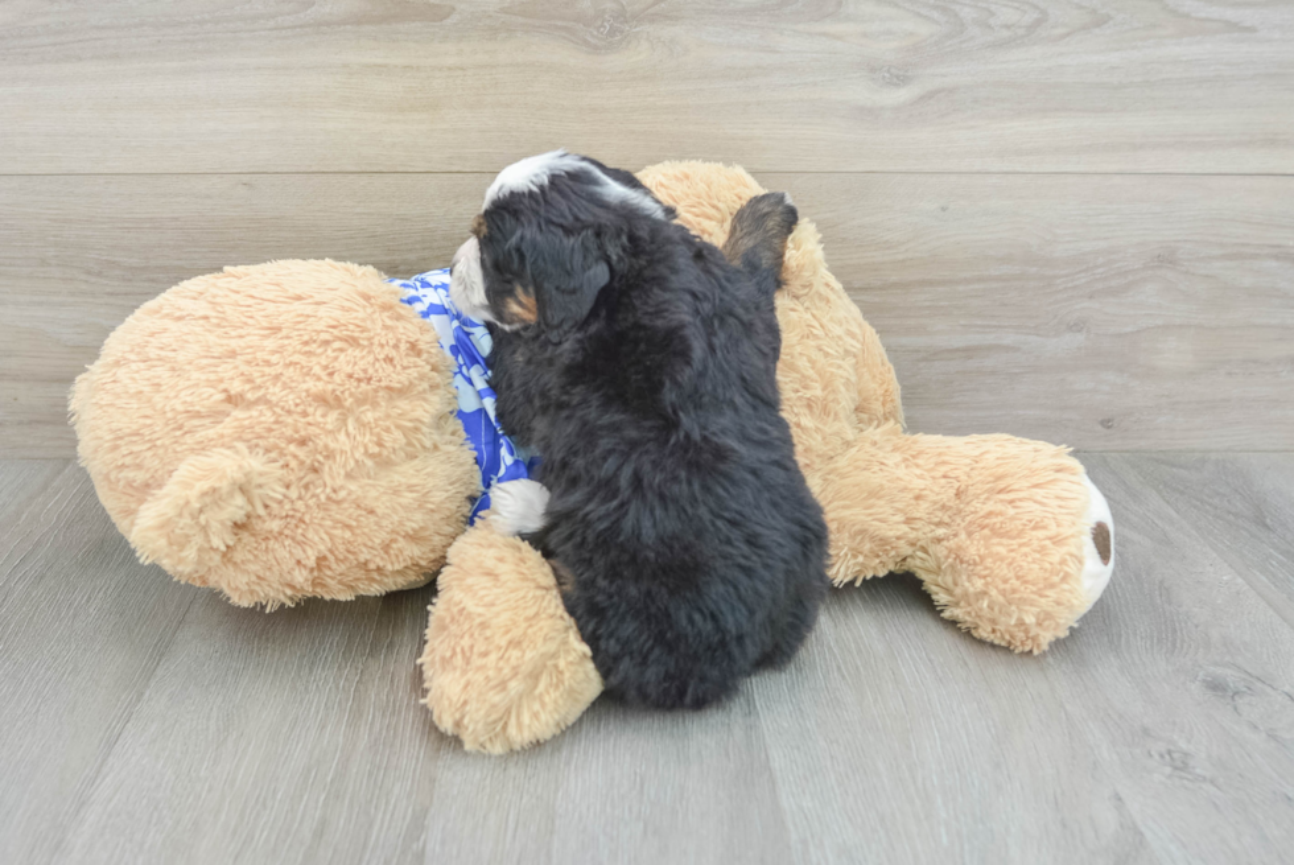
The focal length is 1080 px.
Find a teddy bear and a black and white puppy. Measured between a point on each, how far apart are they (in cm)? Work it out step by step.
Teddy bear: pixel (395, 472), depth ≈ 57.9 cm
Black and white puppy: pixel (646, 424), depth ≈ 53.7 cm
Difference in the image plane ≈ 13.7 cm
Depth difference = 57.9 - 53.7 = 4.2 cm
Total distance = sqrt(difference in the image plane^2 + depth difference^2) = sqrt(13.7^2 + 4.2^2) = 14.3 cm
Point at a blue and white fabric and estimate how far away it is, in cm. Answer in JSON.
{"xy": [469, 382], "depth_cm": 60.2}
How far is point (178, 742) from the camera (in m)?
0.54
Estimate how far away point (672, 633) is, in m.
0.53
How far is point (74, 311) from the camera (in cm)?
74.3
